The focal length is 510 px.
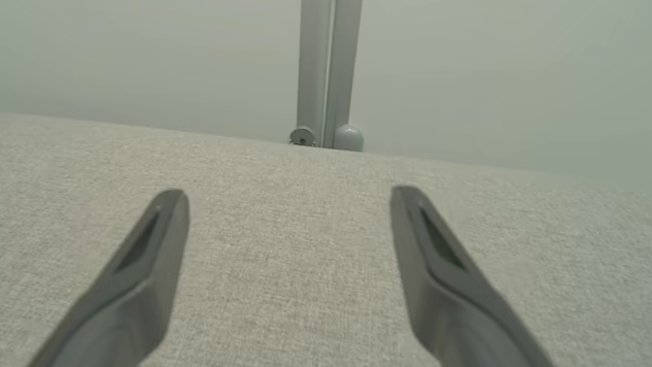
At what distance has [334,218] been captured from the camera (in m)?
0.30

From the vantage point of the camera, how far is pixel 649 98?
645mm

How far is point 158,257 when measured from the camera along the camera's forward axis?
3.39 inches

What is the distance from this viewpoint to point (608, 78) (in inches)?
25.12

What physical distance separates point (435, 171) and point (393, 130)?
34.0 centimetres

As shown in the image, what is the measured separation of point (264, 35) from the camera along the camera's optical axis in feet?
2.10

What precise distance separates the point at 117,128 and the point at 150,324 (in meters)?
0.34

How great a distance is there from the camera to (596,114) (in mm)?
662

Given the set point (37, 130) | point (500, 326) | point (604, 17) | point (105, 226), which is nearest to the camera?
point (500, 326)

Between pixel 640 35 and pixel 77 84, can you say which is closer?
pixel 640 35

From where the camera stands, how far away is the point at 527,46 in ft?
2.06

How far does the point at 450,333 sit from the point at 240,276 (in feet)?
0.57

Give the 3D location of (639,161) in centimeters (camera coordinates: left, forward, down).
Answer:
(-39.7, 68.8, -2.9)

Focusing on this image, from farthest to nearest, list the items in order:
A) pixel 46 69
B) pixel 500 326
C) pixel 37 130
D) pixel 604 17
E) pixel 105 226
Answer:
pixel 46 69 > pixel 604 17 > pixel 37 130 > pixel 105 226 > pixel 500 326

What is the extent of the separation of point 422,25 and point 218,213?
17.20 inches

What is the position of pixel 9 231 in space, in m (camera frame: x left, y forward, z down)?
(0.168, 0.254, 0.026)

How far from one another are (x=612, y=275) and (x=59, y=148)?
34.9cm

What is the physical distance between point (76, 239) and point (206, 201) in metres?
0.07

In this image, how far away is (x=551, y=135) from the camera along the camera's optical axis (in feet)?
2.24

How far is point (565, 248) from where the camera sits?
0.29m

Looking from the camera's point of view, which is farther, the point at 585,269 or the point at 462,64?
the point at 462,64

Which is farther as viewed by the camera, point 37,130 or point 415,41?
point 415,41

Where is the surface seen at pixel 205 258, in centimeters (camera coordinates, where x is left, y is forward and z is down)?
(6.0, 25.2, 3.8)
